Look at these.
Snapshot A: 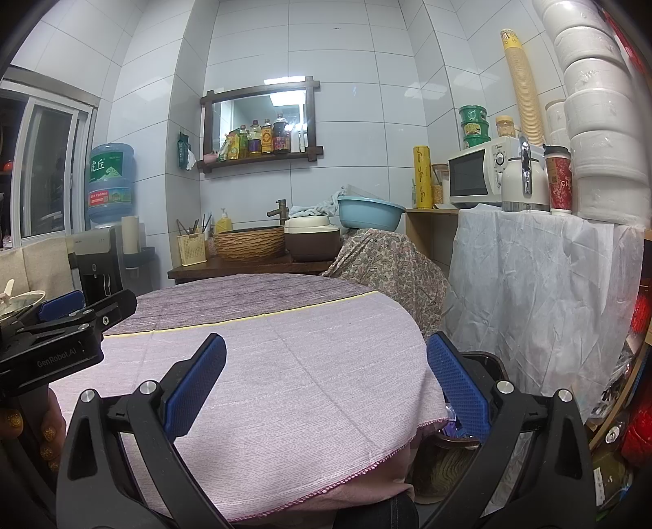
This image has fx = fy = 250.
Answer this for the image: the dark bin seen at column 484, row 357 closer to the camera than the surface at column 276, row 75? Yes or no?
Yes
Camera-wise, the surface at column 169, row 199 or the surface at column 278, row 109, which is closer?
The surface at column 169, row 199
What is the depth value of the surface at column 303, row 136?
Approximately 132.0 cm
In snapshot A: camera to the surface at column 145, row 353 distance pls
Approximately 33.2 cm
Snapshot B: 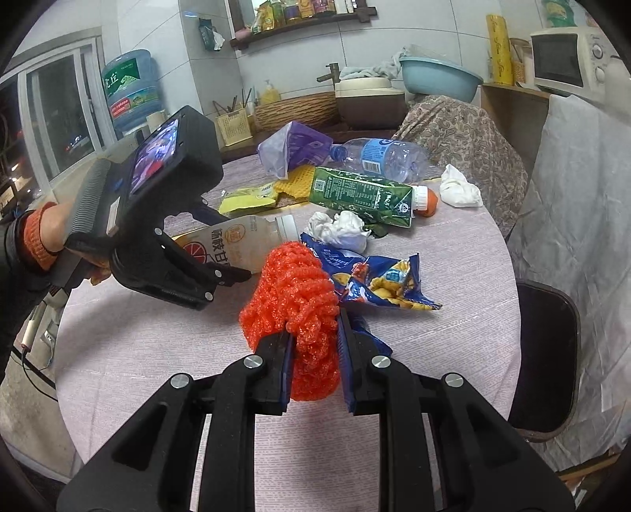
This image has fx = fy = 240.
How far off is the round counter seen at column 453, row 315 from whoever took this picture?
Approximately 17.5 cm
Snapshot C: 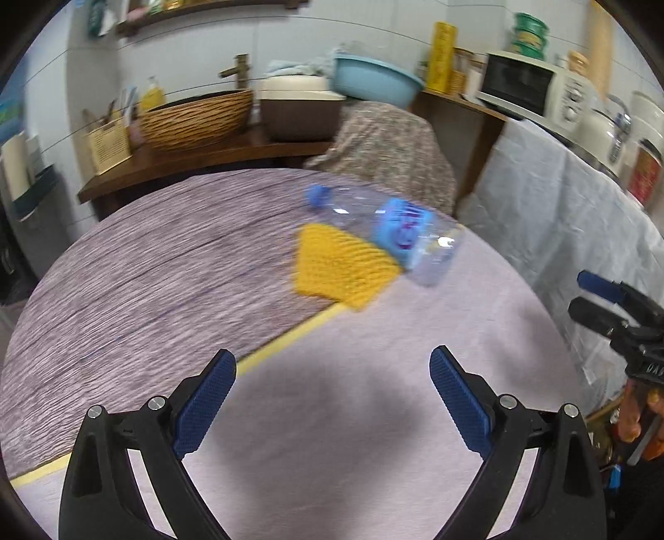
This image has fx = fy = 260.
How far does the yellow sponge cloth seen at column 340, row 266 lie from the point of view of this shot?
Approximately 24.4 cm
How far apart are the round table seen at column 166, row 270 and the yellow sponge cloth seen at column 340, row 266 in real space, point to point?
Approximately 19.7 cm
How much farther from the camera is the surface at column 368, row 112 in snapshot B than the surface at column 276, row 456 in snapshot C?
53.6 cm
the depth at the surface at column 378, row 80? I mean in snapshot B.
Approximately 62.4 cm
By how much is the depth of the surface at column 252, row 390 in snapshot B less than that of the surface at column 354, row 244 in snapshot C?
19.4 cm
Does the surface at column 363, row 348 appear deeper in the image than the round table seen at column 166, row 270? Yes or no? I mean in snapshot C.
No
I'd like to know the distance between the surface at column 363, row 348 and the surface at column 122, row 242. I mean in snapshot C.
Approximately 35.1 cm
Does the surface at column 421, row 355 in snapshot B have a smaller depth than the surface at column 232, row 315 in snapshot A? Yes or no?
Yes
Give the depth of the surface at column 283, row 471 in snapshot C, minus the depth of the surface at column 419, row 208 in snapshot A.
-114.6 cm
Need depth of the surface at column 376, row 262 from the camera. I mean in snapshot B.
Approximately 17.5 cm
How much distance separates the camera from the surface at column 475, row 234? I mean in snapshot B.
Approximately 24.4 cm
